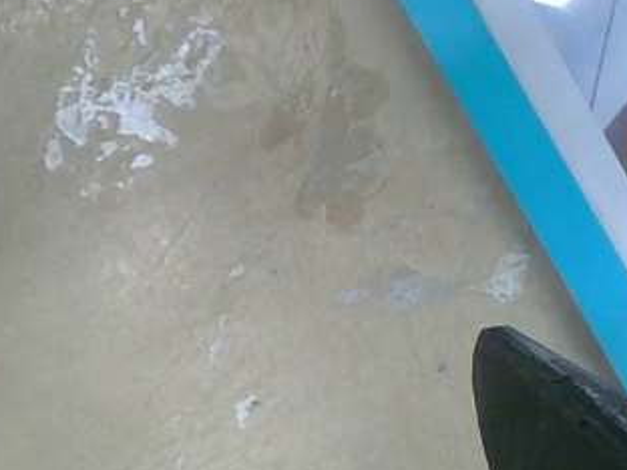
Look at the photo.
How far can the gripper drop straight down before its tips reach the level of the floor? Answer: Approximately 16.4 cm
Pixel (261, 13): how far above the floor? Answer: Approximately 0.0 cm
